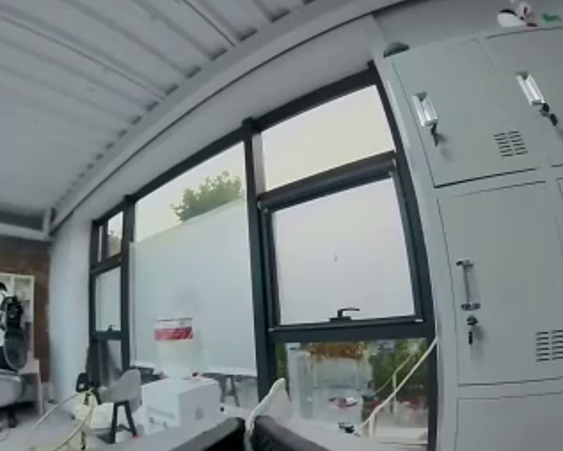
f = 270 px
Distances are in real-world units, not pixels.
Can you estimate how far the point at (361, 231) is from the point at (61, 320)?
About 3.80 metres
Who's closer to the camera, the point at (226, 347) or the point at (84, 352)?
The point at (226, 347)
With the point at (48, 66) as zero, what's the depth of the point at (61, 320)?
About 1.24 metres
Which is at less depth: the point at (361, 231) or the point at (471, 375)?
The point at (471, 375)
camera to the point at (277, 272) distance pls
About 1.69 metres
